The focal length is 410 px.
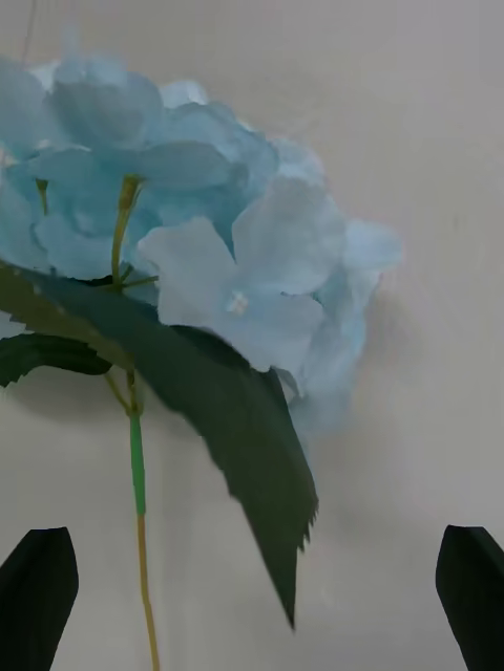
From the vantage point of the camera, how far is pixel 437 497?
0.177 m

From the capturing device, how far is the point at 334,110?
6.47 inches

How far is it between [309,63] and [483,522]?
0.673ft

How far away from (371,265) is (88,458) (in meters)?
0.154

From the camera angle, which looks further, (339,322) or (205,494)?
(205,494)

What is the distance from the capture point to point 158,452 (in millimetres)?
190

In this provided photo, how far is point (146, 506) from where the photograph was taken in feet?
0.635

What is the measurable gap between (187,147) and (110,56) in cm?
11.3

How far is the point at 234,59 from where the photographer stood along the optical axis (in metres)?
0.167

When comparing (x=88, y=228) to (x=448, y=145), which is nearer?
(x=88, y=228)

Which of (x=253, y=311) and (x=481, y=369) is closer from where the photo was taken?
(x=253, y=311)

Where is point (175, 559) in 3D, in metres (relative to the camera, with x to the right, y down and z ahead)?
(-0.034, 0.106, 0.195)

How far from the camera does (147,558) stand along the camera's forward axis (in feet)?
0.644

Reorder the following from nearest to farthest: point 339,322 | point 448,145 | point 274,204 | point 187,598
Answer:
point 274,204, point 339,322, point 448,145, point 187,598

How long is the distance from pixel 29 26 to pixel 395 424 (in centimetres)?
23.1

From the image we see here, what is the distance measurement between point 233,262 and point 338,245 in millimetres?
30

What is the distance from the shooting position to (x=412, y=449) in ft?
0.577

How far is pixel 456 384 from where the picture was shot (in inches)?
6.73

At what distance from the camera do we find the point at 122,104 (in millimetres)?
87

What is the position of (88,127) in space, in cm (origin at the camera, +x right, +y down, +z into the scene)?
(-3.5, -4.7, 9.1)

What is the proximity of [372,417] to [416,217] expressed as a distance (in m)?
0.085

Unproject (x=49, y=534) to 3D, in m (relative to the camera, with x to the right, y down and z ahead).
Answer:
(-0.043, 0.043, 0.089)

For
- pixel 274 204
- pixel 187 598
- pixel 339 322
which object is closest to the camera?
pixel 274 204
